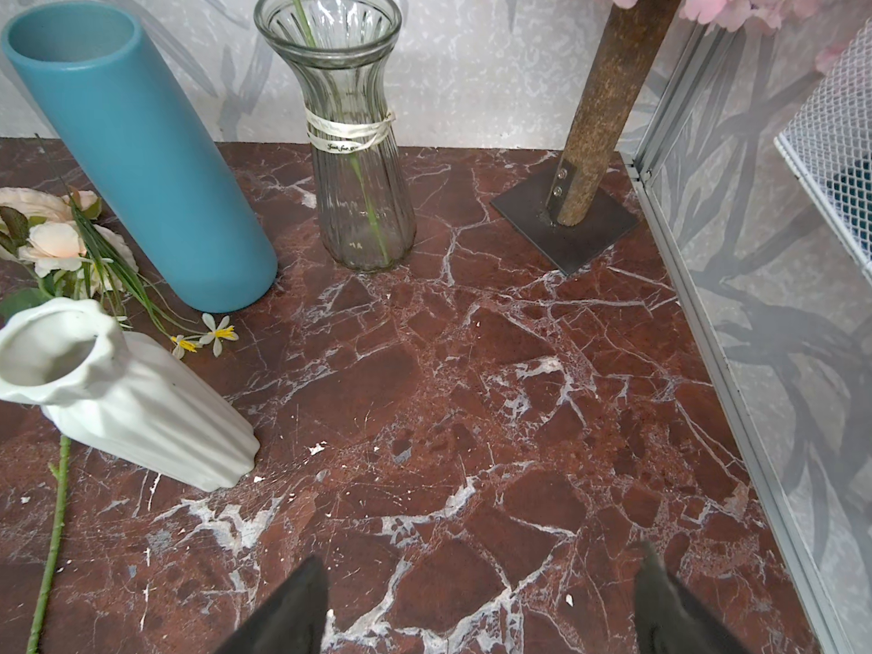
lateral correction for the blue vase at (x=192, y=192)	left
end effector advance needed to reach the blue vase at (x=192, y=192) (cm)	25
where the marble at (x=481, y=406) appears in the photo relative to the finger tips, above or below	above
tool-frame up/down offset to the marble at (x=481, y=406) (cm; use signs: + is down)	13
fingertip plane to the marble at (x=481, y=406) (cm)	26
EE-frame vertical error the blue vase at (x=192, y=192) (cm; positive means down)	-6
